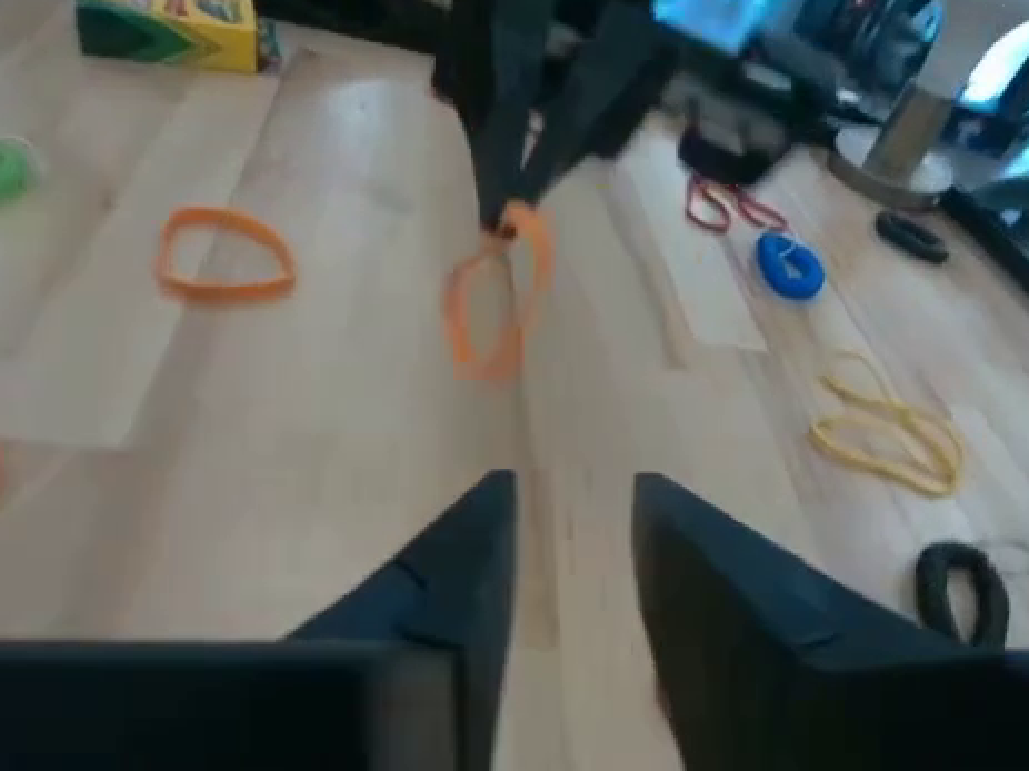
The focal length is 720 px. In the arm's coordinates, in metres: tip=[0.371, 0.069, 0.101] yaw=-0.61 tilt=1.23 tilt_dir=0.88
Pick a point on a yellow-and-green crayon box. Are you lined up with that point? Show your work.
Yellow-and-green crayon box: pixel (152, 16)
Going straight down, the gripper lands: below the image
Offset right in the image ~ -0.213 m
Offset up in the image ~ 0.377 m
Image right, in the arm's axes = (cos(yaw), sin(yaw)) = (cos(-0.61), sin(-0.61)) = (0.820, -0.573)
Image up, in the arm's axes = (-sin(yaw), cos(yaw)) = (0.573, 0.820)
Move = offset right * image right + offset up * image up = -0.213 * (0.820, -0.573) + 0.377 * (0.573, 0.820) = (0.041, 0.431) m
Goal = tip + move = (0.371, 0.069) + (0.041, 0.431) = (0.412, 0.500) m
Distance to move = sqrt(0.041**2 + 0.431**2) = 0.433 m
Lined up (within 0.02 m)? 0.433 >= 0.02, so no
